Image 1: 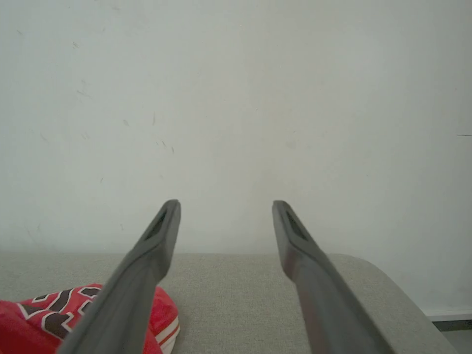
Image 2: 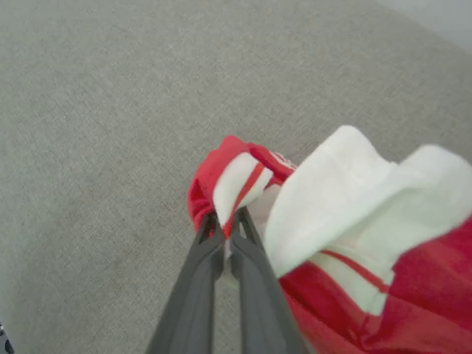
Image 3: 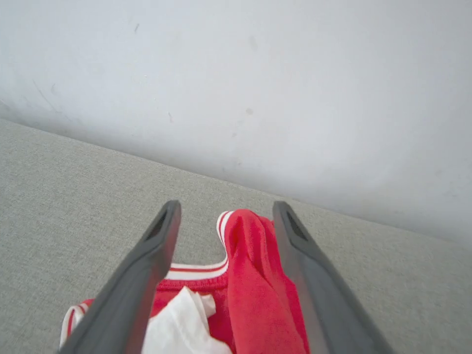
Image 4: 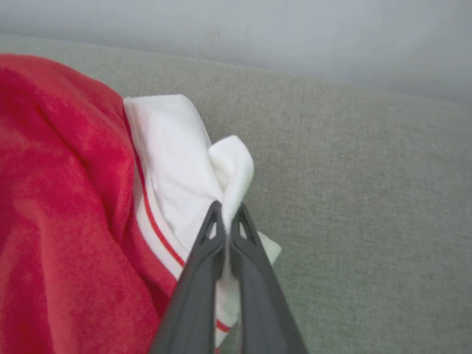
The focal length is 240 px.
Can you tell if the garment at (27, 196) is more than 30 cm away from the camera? no
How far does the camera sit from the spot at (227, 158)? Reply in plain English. Close to 12 cm.
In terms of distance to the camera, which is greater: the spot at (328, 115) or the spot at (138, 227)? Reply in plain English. That's the spot at (328, 115).
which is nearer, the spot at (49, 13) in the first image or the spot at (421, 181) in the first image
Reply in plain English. The spot at (49, 13) in the first image is closer to the camera.
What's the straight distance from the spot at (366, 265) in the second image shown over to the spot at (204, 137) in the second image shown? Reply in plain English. Best guess: 13 cm.
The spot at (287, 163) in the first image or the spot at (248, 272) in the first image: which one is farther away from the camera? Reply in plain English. The spot at (287, 163) in the first image.
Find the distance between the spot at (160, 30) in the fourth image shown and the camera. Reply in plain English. Somewhere near 30 cm.
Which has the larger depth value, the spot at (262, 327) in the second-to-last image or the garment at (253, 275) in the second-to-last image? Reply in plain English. Looks like the garment at (253, 275) in the second-to-last image.
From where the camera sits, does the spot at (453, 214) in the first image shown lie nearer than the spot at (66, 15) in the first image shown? no
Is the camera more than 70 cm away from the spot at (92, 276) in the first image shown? no
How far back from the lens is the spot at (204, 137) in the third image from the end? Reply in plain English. Its depth is about 19 cm.
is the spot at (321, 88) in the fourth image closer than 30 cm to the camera yes
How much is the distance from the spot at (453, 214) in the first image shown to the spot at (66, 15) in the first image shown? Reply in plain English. Around 95 cm.
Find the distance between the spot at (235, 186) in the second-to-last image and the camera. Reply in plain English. Approximately 32 cm.
